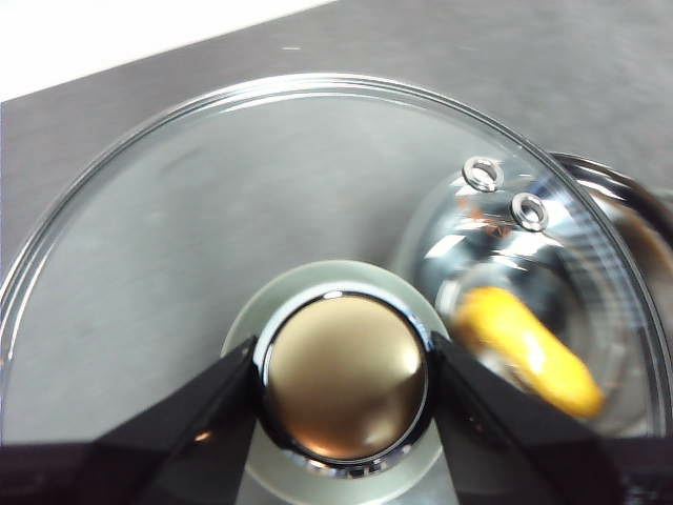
Query: So is the spot at pixel (238, 226) further from the camera than 0.3 m, would you say?
A: Yes
B: No
Result: A
Query: Measure the straight-line distance from the spot at pixel (594, 129) to the spot at pixel (237, 60).
A: 0.096 m
B: 0.443 m
C: 0.160 m
D: 0.266 m
Result: B
Query: Is the spot at pixel (378, 275) less than 0.09 m away from where the picture was taken?
A: No
B: Yes
Result: A
Query: Estimate depth: the spot at pixel (237, 60).
A: 0.588 m
B: 1.155 m
C: 0.299 m
Result: A
Query: Please identify which of the spot at pixel (311, 24) and the spot at pixel (298, 361) is nearest the camera.
A: the spot at pixel (311, 24)
B: the spot at pixel (298, 361)
Result: B
Query: Estimate the real-world distance between the spot at pixel (378, 275) and the spot at pixel (311, 24).
A: 1.145 m
B: 0.293 m
C: 0.149 m
D: 0.580 m
Result: D
